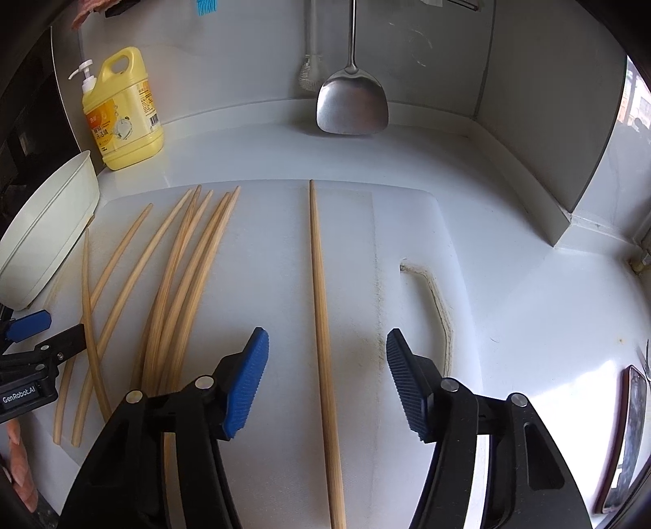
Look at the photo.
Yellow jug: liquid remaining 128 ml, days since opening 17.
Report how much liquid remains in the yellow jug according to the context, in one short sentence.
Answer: The yellow jug has 128 ml of liquid remaining.
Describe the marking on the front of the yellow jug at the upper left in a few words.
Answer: An orange and white printed label
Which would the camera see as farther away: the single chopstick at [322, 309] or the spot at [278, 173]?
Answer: spot at [278, 173]
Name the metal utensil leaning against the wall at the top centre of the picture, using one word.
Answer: Spatula
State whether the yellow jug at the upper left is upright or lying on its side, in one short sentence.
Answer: The yellow jug is standing upright.
